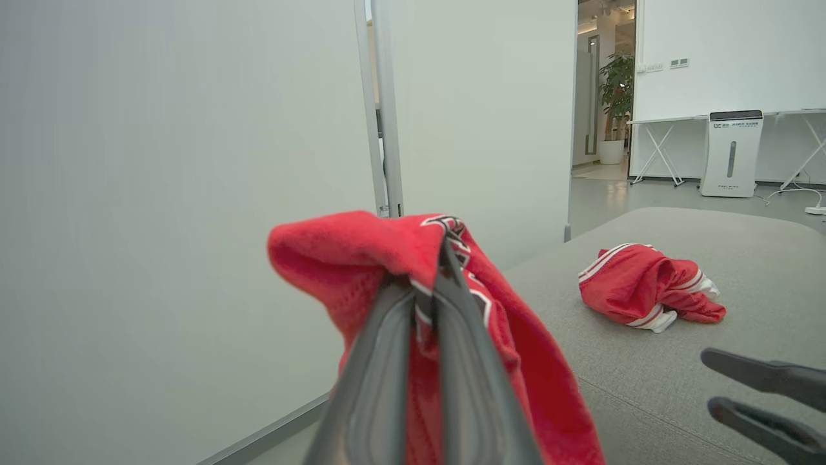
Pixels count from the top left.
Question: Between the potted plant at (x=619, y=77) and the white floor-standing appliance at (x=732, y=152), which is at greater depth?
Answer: The potted plant.

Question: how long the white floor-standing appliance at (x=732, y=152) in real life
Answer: 65.0 centimetres.

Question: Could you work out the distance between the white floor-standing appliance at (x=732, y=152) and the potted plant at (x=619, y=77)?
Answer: 217.0 centimetres.

